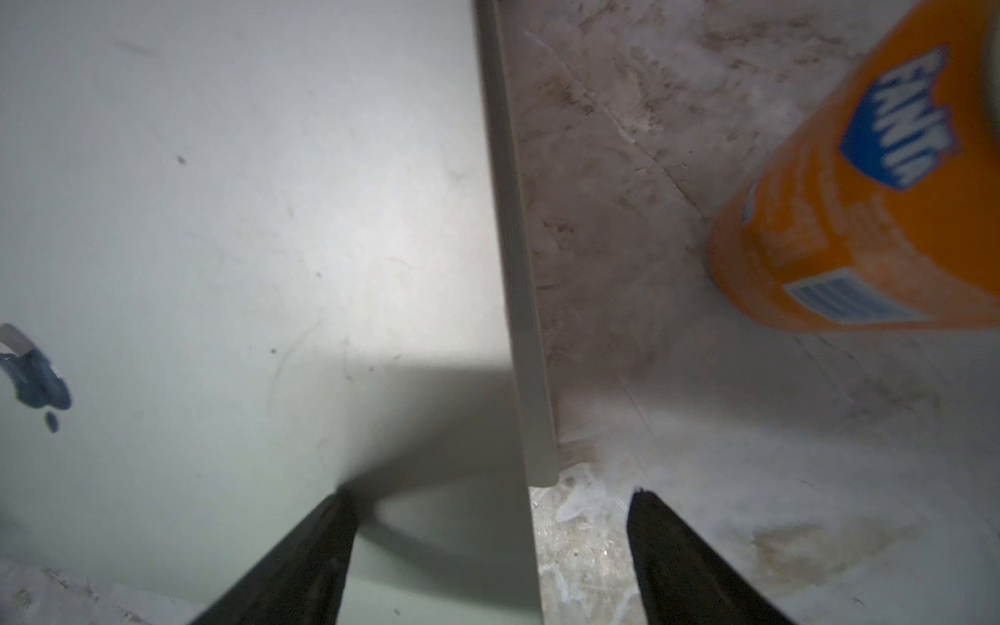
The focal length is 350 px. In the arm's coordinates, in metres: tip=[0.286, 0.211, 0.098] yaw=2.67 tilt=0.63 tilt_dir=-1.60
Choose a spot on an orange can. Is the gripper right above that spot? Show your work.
Orange can: pixel (866, 216)
Spot straight below the gripper: (545, 435)
Error right in the picture ≈ 0.079 m
Error up in the picture ≈ 0.066 m
Picture right, in the arm's axes = (cos(yaw), sin(yaw)) = (cos(2.67), sin(2.67)) = (-0.891, 0.454)
Picture up, in the arm's axes = (-sin(yaw), cos(yaw)) = (-0.454, -0.891)
Move = error right * picture right + error up * picture up = 0.079 * (-0.891, 0.454) + 0.066 * (-0.454, -0.891) = (-0.100, -0.023) m
New position = tip + move = (0.286, 0.211) + (-0.100, -0.023) = (0.186, 0.188) m
Distance to move = sqrt((-0.100)^2 + (-0.023)^2) = 0.103 m
Lined up (within 0.02 m)? 0.103 >= 0.02, so no
